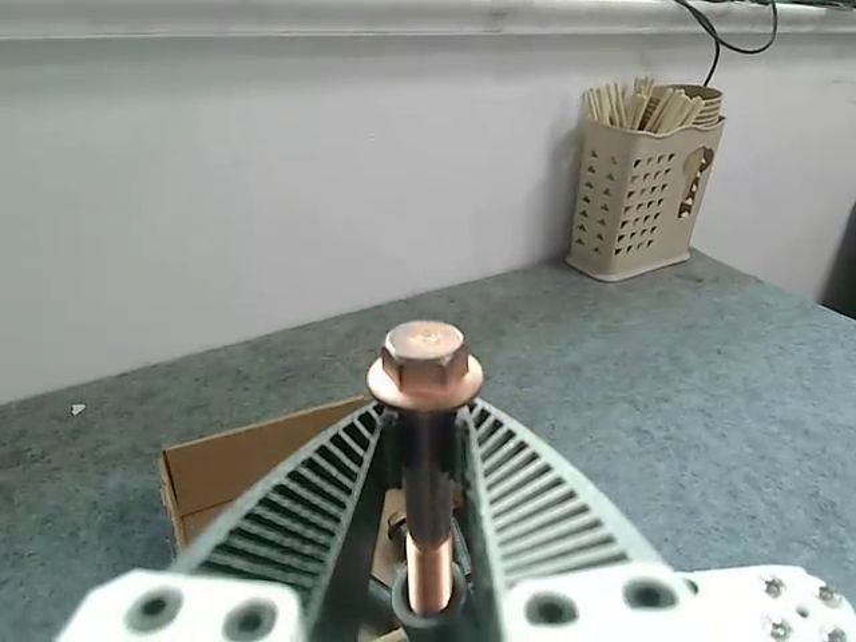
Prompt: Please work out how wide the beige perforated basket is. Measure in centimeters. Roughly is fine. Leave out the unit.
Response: 13

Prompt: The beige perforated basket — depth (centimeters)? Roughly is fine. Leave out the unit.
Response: 55

